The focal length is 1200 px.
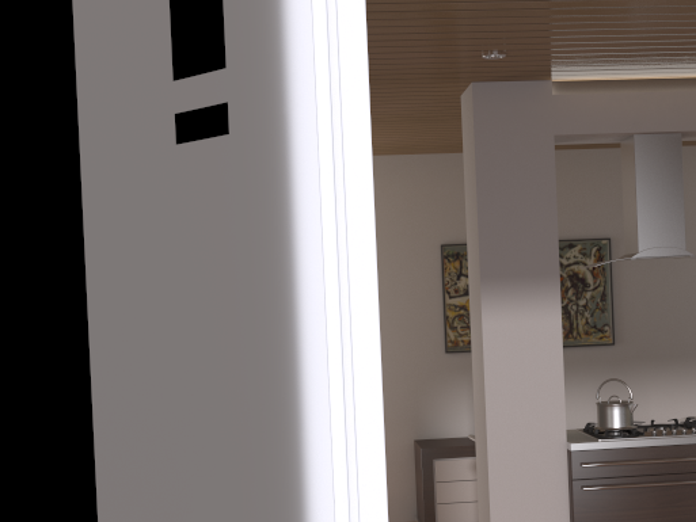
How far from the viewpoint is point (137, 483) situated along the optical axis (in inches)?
94.0

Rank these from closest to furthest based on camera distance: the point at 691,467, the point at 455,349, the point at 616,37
the point at 616,37
the point at 691,467
the point at 455,349

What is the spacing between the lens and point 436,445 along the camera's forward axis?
8378mm

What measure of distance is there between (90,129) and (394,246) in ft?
21.3

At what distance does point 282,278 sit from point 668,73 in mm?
3972

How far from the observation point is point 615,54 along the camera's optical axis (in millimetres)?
5351

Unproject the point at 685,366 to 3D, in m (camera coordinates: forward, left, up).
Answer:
(8.90, -2.54, -0.79)

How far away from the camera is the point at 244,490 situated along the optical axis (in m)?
2.40

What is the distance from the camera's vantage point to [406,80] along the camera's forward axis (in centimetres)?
583

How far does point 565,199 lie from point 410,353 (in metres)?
1.62

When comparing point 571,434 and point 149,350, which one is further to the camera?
point 571,434

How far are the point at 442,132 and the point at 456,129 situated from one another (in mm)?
131

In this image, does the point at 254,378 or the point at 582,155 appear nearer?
the point at 254,378

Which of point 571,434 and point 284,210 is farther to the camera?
point 571,434

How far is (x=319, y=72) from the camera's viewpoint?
2.43 meters

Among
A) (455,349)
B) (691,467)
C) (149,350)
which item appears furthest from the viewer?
(455,349)

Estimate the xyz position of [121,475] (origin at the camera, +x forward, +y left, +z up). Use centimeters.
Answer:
(239, 45, -42)

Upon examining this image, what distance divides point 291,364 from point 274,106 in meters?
0.51

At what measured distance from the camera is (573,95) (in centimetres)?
595

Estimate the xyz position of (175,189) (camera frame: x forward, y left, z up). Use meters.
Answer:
(2.41, 0.34, 0.14)

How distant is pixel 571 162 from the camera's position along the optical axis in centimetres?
892

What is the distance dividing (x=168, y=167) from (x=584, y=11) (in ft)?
8.33

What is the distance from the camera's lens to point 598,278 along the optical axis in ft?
29.1
